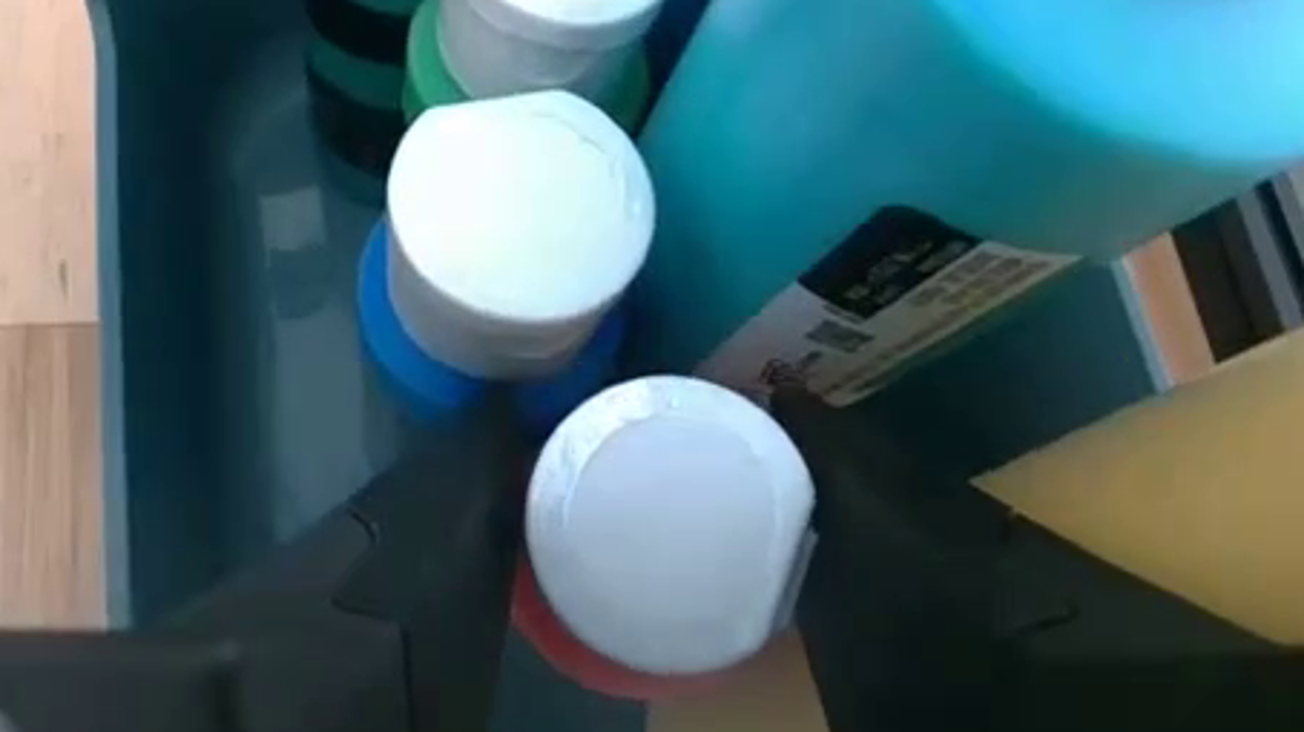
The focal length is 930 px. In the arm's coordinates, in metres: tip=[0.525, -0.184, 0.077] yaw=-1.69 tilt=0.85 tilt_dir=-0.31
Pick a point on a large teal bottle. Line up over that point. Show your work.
Large teal bottle: pixel (1009, 70)
Spot straight below the gripper: (660, 490)
Error right in the picture ≈ 0.008 m
Error up in the picture ≈ 0.014 m
Picture right, in the arm's axes = (cos(yaw), sin(yaw)) = (cos(-1.69), sin(-1.69)) = (-0.119, -0.993)
Picture up, in the arm's axes = (-sin(yaw), cos(yaw)) = (0.993, -0.119)
Move = error right × picture right + error up × picture up = 0.008 × (-0.119, -0.993) + 0.014 × (0.993, -0.119) = (0.013, -0.010) m
Target = tip + move = (0.525, -0.184) + (0.013, -0.010) = (0.538, -0.194) m
Distance to move = √(0.013² + (-0.010)²) = 0.016 m
Lined up before the move (within 0.02 m)? 0.016 < 0.02, so yes
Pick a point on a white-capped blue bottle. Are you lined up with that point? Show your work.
White-capped blue bottle: pixel (515, 236)
Spot straight below the gripper: (660, 490)
Error right in the picture ≈ -0.021 m
Error up in the picture ≈ 0.019 m
Picture right, in the arm's axes = (cos(yaw), sin(yaw)) = (cos(-1.69), sin(-1.69)) = (-0.119, -0.993)
Picture up, in the arm's axes = (-sin(yaw), cos(yaw)) = (0.993, -0.119)
Move = error right × picture right + error up × picture up = -0.021 × (-0.119, -0.993) + 0.019 × (0.993, -0.119) = (0.021, 0.019) m
Target = tip + move = (0.525, -0.184) + (0.021, 0.019) = (0.546, -0.165) m
Distance to move = √(0.021² + 0.019²) = 0.028 m
Lined up (within 0.02 m)? 0.028 ≥ 0.02, so no
